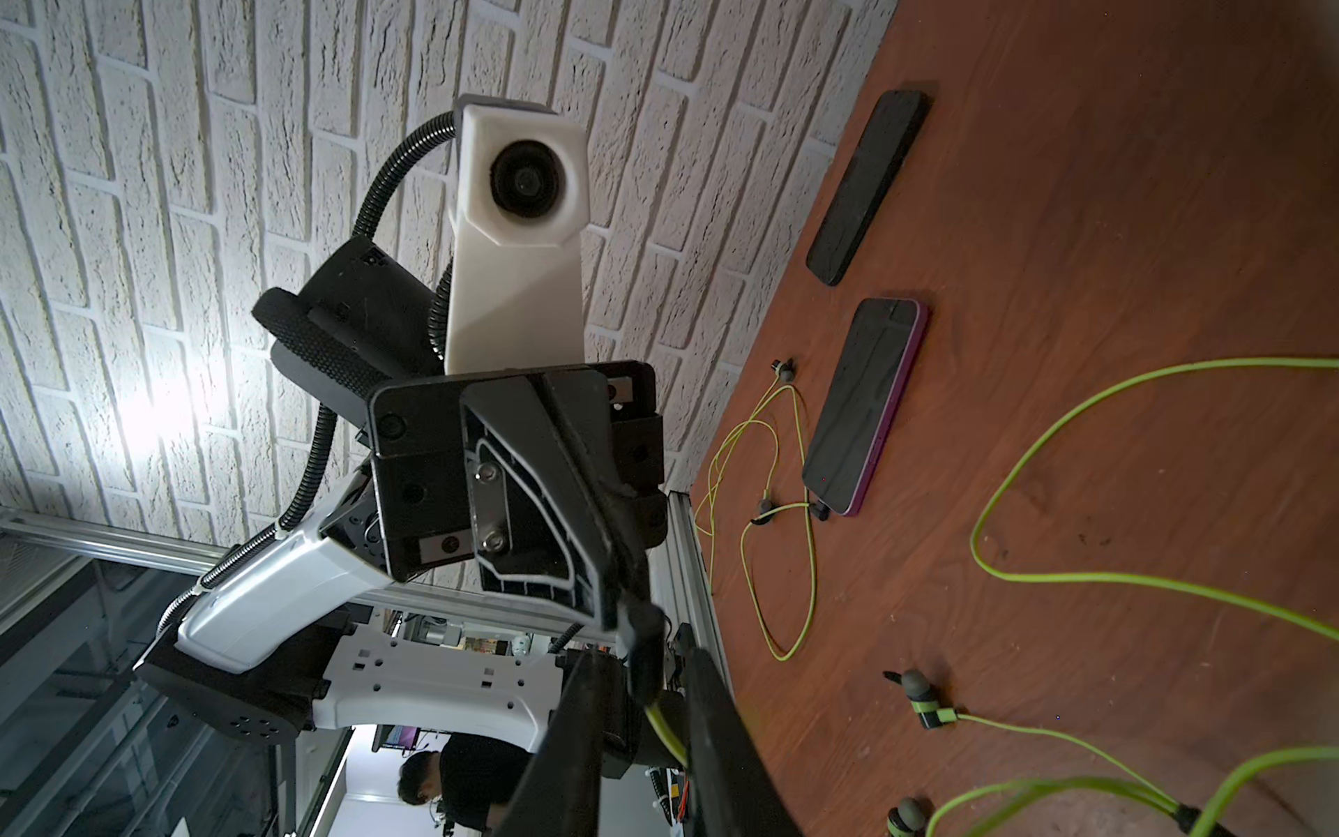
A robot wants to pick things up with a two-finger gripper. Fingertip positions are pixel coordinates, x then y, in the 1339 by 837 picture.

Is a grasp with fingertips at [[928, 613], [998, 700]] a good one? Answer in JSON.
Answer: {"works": false, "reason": "misses"}

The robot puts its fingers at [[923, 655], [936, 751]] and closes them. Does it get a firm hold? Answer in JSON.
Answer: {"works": true}

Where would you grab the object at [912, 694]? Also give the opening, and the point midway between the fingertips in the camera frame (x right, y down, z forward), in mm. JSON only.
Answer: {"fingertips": [[900, 702], [959, 681]], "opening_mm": 41, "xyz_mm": [143, 133, 238]}

